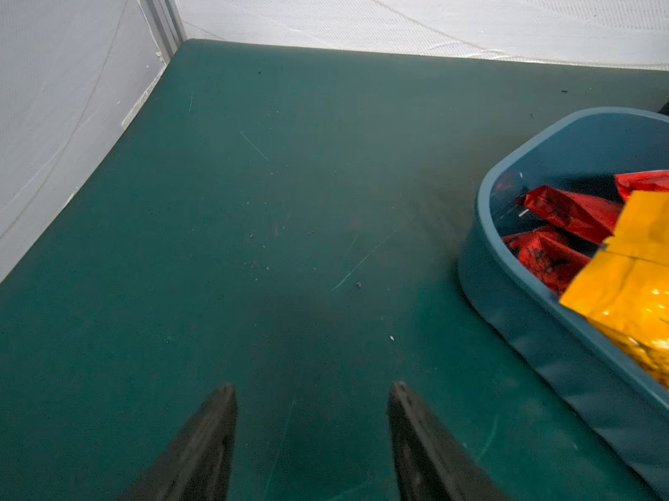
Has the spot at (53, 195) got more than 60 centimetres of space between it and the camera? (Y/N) N.
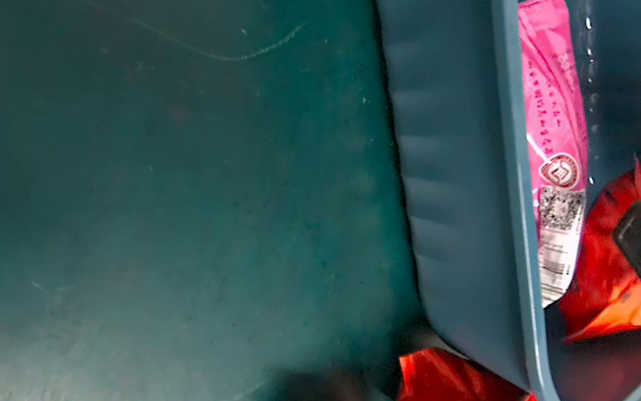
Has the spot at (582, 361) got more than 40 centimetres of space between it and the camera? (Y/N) N.
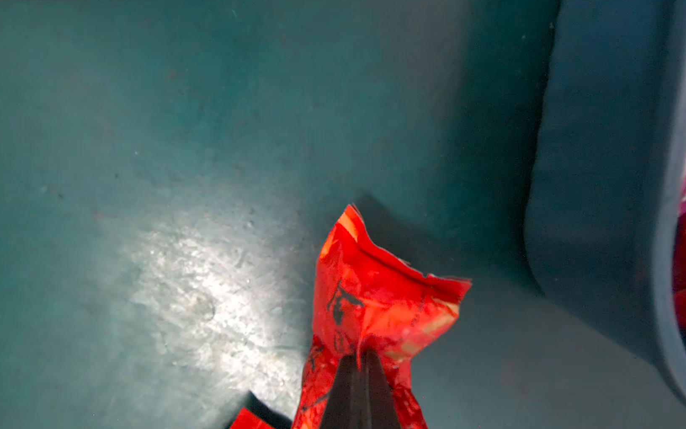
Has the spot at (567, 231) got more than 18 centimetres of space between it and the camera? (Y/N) N.
